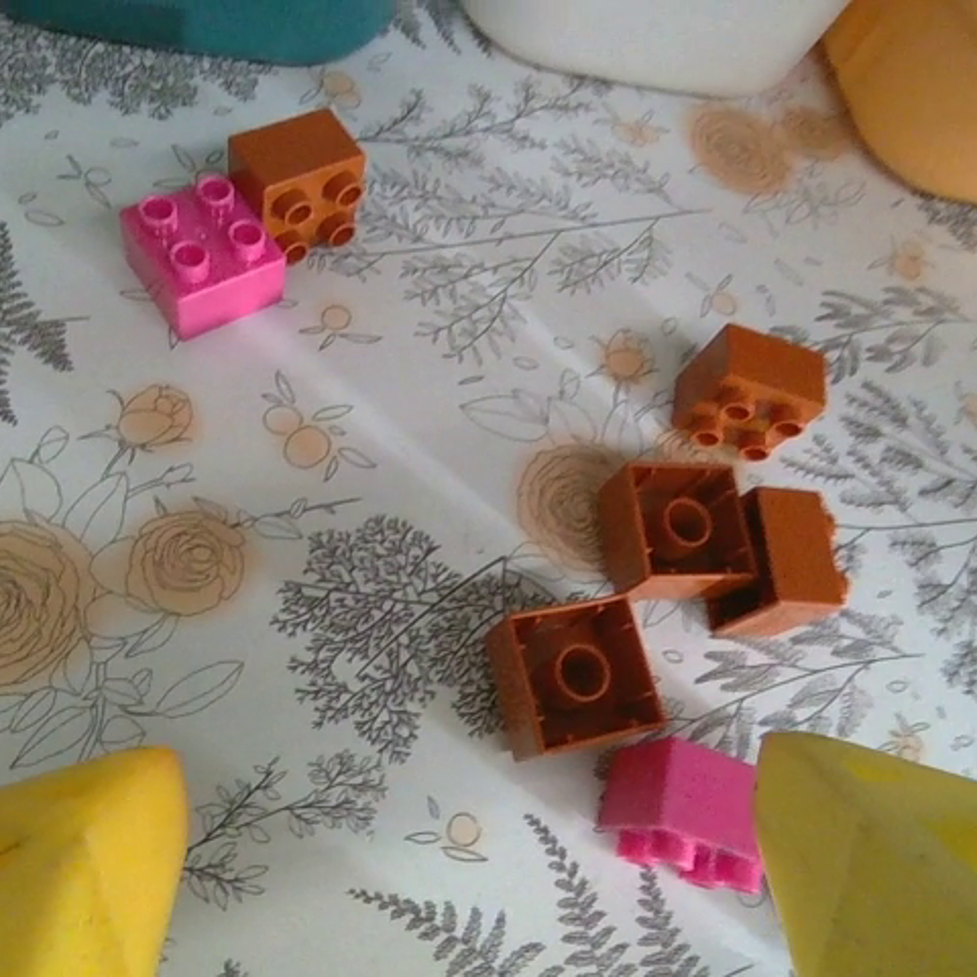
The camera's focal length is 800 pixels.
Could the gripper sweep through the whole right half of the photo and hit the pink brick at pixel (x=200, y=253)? no
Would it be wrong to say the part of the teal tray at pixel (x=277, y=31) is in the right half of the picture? yes
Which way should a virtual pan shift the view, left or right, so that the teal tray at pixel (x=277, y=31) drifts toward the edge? right
